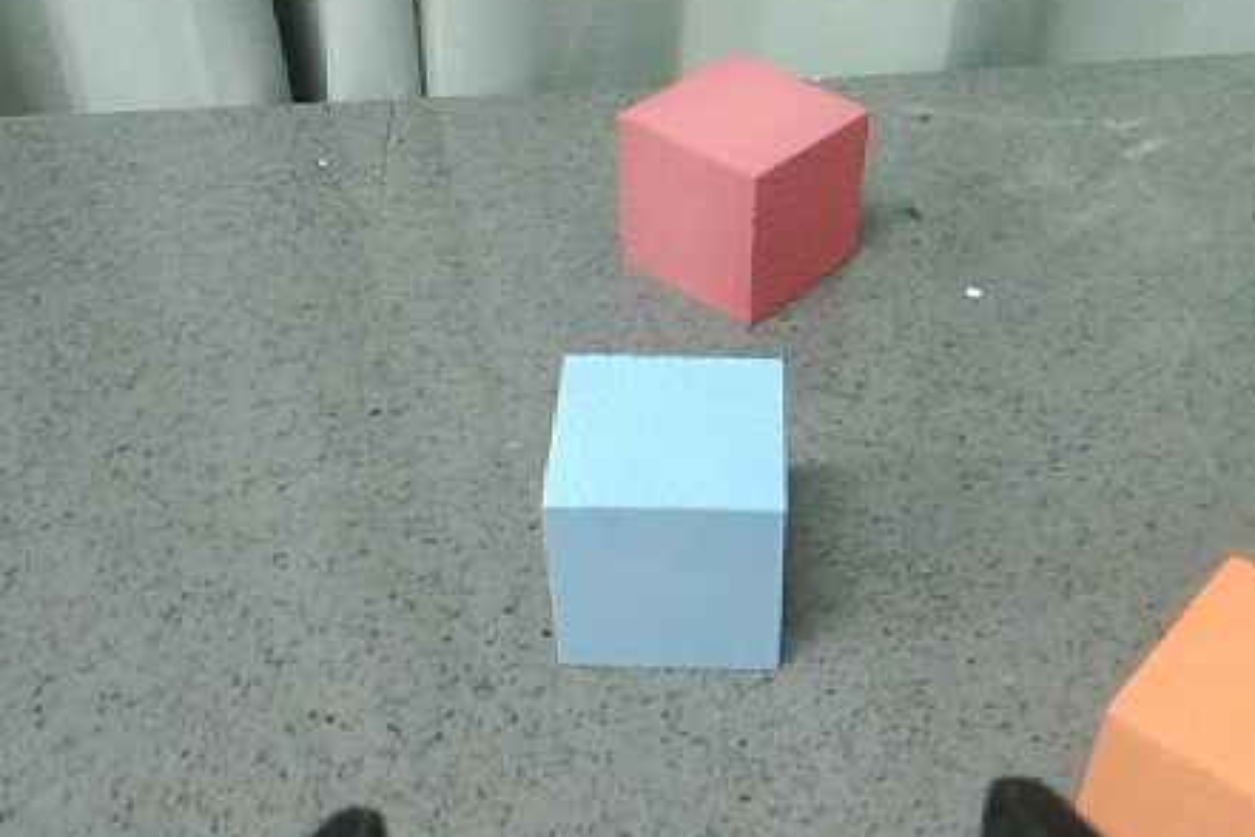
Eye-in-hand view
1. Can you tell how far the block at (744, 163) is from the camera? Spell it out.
Forty-five centimetres.
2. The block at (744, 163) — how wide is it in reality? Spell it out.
Eight centimetres.
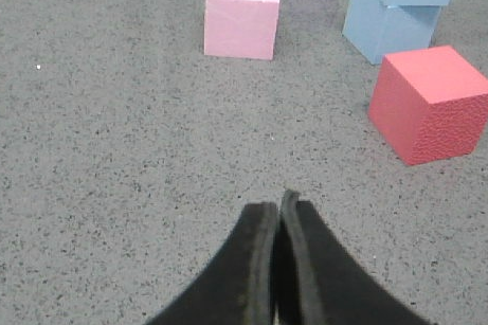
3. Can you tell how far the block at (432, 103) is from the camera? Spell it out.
Thirty-five centimetres.
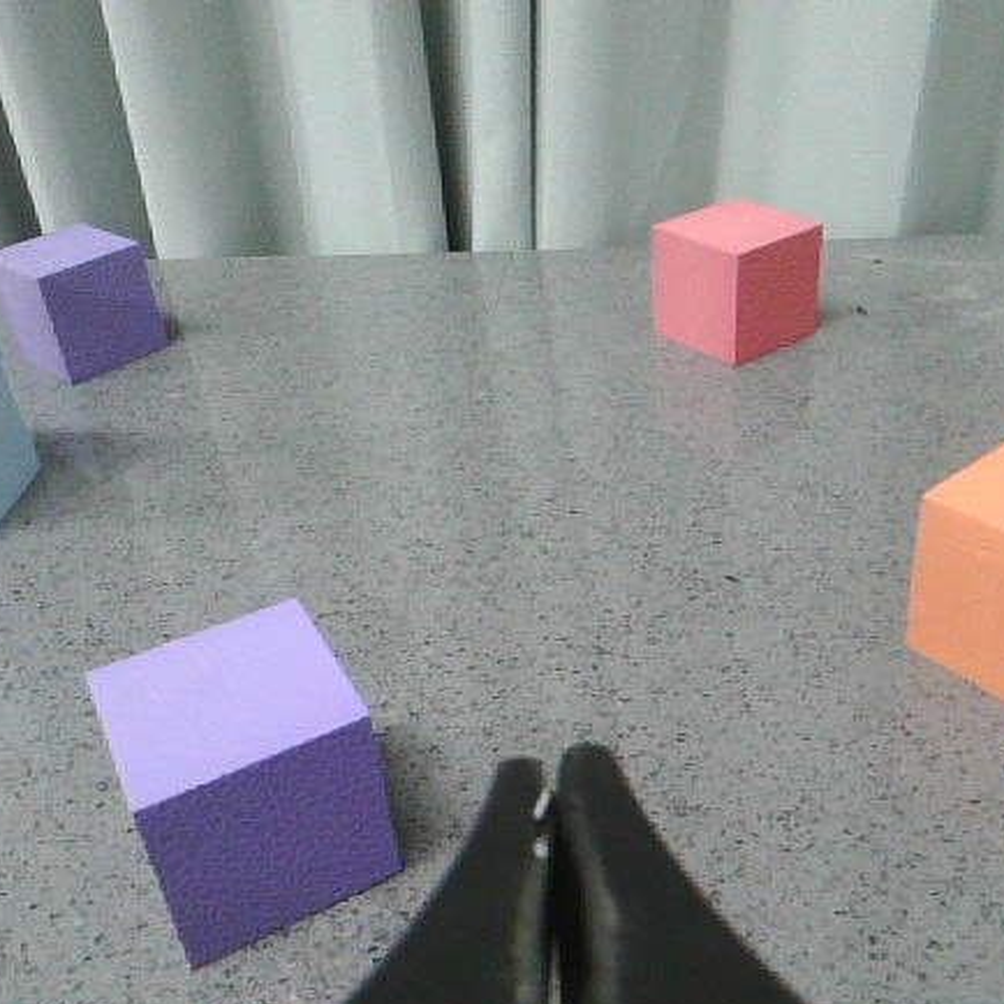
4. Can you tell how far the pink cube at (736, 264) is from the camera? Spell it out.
Fifty-five centimetres.
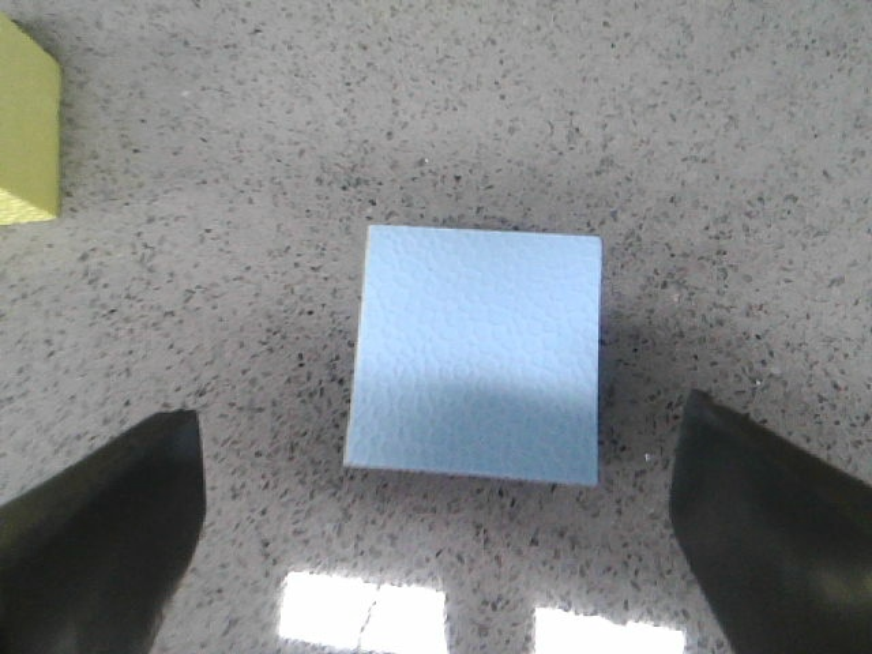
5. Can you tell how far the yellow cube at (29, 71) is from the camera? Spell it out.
Twenty-three centimetres.
